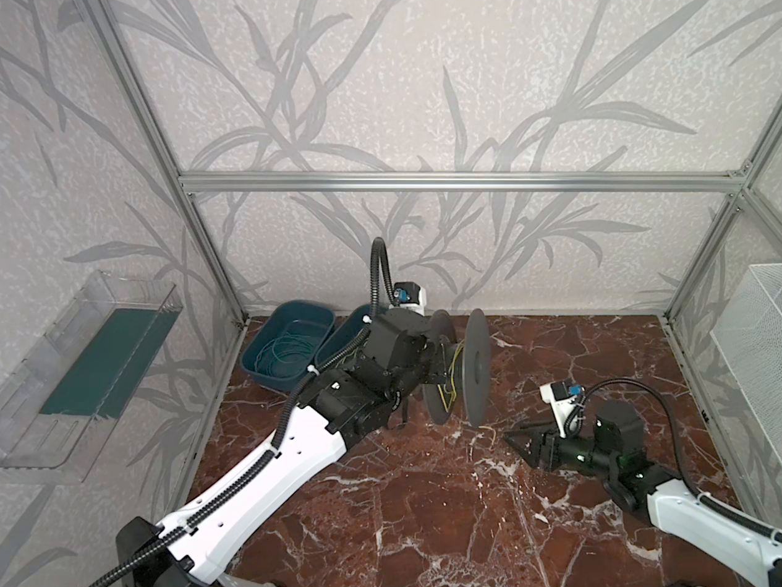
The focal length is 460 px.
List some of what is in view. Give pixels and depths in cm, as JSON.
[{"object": "aluminium frame rail", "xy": [742, 184], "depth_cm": 96.2}, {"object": "green coiled cable", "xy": [285, 354], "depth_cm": 114.7}]
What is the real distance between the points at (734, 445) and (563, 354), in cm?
42.9
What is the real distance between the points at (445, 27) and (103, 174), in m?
0.636
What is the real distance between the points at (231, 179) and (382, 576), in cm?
84.8
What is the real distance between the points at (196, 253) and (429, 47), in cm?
68.6
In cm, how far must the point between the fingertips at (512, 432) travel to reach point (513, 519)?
18.9
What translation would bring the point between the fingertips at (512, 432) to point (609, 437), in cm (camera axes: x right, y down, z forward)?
11.8, -2.0, -15.6
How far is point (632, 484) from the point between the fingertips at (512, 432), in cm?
24.0
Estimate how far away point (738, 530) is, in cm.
50.3
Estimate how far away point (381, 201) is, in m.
1.027
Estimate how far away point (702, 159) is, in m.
0.956
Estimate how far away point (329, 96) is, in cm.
85.7
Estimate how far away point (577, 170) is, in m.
0.978
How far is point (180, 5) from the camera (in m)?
0.745
